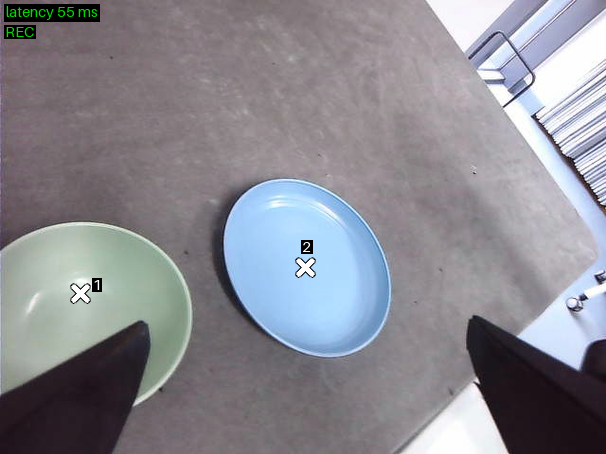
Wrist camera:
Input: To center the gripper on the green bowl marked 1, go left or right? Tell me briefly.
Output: Left.
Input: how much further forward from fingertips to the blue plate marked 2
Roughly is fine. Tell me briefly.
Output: 12 in in the pointing direction.
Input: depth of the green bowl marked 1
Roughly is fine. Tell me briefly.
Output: The green bowl marked 1 sits about 13 in away.
